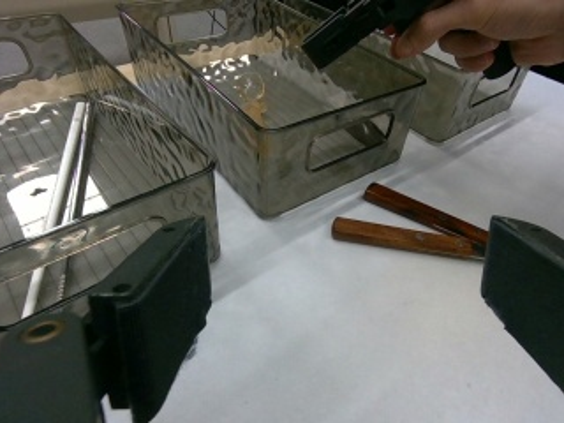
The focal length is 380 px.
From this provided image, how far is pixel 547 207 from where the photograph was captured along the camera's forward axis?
303 mm

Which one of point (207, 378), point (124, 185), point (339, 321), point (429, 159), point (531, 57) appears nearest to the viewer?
point (207, 378)

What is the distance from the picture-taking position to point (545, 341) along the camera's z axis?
0.074m

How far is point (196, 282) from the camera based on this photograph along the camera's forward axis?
9.1cm

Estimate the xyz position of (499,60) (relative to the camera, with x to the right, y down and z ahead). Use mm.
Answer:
(157, -109, 262)

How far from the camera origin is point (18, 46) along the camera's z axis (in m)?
0.342

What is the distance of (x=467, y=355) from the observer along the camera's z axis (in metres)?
0.208

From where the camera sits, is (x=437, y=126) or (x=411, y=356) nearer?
(x=411, y=356)

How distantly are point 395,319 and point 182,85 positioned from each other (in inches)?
9.31

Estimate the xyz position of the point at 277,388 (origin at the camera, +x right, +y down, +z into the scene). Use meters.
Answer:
(-0.002, 0.090, 0.195)

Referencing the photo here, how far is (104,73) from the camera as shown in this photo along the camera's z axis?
0.974 ft

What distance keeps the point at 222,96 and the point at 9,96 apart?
0.231 metres

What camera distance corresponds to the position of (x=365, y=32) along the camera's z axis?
25.3 cm

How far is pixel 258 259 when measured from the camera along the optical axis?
256mm

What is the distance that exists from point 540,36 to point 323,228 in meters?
0.192

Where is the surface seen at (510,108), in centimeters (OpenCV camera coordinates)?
(26.8, -12.1, 42.6)

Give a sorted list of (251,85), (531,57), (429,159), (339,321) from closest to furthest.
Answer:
(339,321) → (531,57) → (429,159) → (251,85)

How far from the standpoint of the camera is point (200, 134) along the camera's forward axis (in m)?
0.321

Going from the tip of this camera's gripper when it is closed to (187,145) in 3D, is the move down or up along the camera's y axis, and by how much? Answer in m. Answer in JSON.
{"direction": "up", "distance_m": 0.045}

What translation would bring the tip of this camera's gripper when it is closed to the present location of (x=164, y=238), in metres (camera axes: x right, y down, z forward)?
(-0.046, -0.002, -0.026)

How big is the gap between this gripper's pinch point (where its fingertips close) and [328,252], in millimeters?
151

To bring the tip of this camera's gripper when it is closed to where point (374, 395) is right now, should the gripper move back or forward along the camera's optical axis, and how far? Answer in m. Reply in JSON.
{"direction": "forward", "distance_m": 0.081}

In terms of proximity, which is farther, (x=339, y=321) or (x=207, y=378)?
(x=339, y=321)

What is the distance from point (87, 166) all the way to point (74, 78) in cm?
11.7

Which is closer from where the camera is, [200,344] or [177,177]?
[200,344]

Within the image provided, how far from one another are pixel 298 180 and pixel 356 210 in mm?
55

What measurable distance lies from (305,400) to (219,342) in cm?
5.6
